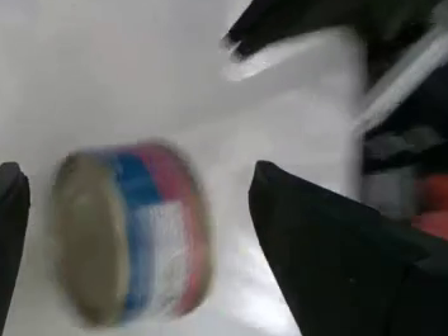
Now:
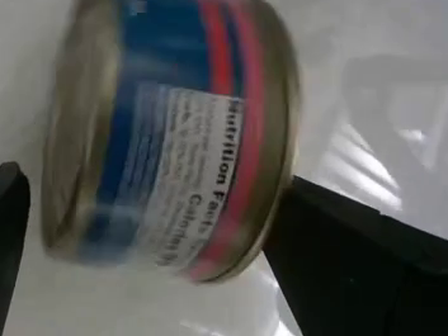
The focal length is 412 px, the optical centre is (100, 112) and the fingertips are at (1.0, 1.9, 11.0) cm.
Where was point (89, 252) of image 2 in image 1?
[125, 314]
